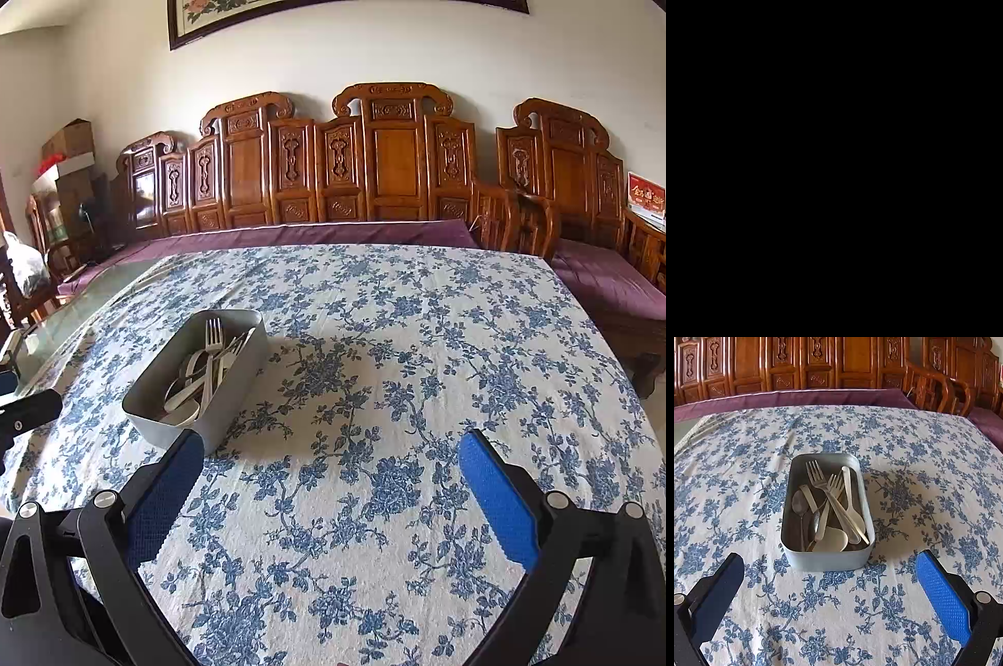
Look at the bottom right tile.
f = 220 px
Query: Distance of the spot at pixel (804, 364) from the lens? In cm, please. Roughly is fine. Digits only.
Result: 111
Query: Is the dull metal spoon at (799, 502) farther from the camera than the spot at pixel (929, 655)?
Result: Yes.
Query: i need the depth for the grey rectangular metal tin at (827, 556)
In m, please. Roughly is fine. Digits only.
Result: 0.26
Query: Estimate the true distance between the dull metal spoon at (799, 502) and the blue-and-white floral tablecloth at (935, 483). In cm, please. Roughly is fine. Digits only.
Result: 29
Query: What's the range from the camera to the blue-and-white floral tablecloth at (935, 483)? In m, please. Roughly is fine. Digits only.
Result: 0.43
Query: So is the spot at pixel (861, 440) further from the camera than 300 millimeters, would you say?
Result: Yes.
